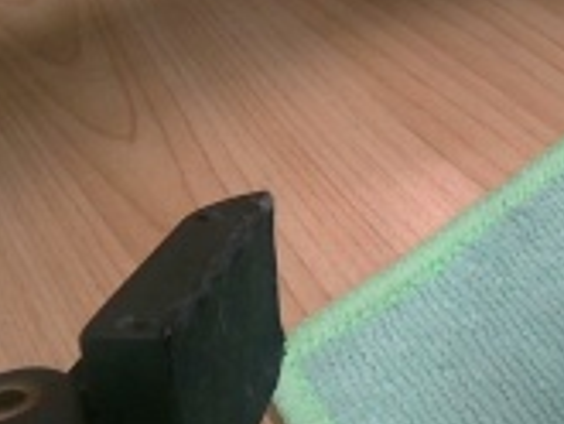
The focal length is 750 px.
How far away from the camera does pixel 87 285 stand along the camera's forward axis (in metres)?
0.170

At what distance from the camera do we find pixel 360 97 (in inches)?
7.25

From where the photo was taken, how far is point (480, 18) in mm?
191

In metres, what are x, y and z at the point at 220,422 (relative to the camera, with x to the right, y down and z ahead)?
(-0.006, 0.022, 0.081)

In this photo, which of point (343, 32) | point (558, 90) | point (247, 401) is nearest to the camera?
point (247, 401)

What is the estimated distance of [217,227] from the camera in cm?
9.4

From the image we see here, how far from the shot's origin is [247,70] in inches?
7.88

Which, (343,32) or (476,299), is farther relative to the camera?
(343,32)

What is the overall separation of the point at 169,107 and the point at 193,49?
0.022 metres

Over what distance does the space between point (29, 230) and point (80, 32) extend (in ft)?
0.229

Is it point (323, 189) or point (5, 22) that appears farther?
point (5, 22)

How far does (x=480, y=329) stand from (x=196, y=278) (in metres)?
0.076

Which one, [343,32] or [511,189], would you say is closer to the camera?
[511,189]

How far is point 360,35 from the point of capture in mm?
198

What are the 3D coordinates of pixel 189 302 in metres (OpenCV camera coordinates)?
(-0.008, 0.009, 0.076)

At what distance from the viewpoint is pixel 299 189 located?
171 millimetres

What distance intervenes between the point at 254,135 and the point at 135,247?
38 mm

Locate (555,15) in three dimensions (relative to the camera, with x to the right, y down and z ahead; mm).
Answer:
(71, -52, 185)

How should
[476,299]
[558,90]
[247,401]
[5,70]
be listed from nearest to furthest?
1. [247,401]
2. [476,299]
3. [558,90]
4. [5,70]

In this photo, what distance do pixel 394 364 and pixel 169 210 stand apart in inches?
2.60

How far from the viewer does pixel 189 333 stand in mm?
75

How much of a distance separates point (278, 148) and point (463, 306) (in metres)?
0.062

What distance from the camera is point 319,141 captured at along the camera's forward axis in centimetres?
17.9
